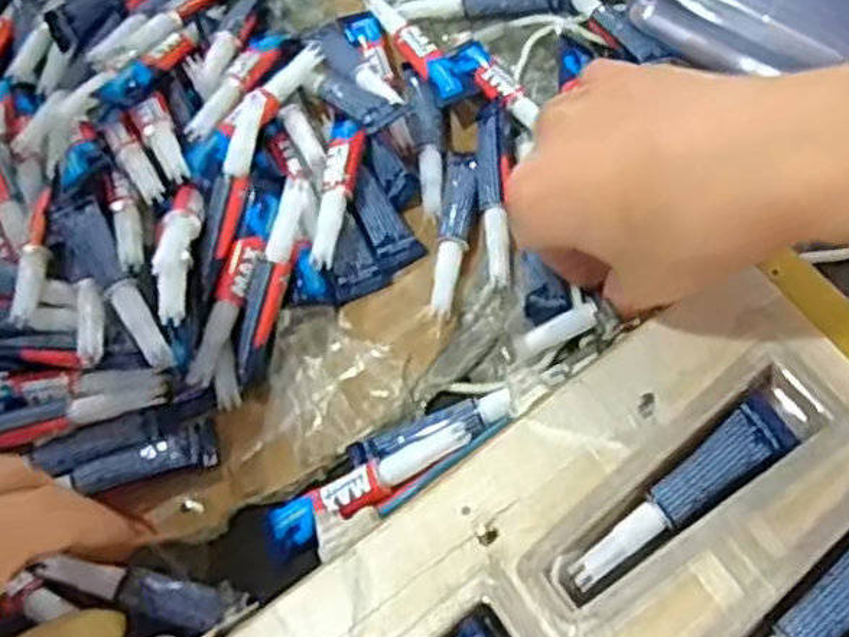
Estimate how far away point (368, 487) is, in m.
0.303
